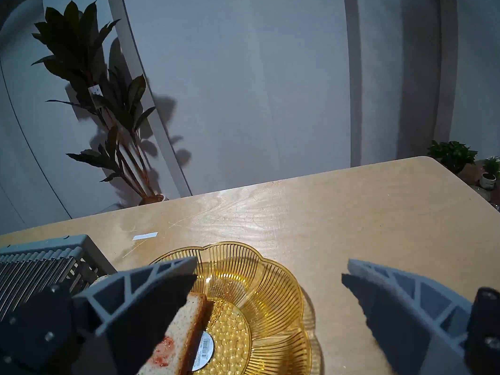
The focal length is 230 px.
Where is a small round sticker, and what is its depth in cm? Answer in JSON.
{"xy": [206, 347], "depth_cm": 20.2}
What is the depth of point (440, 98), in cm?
156.7
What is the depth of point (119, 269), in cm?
31.2
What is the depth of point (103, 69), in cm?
119.0
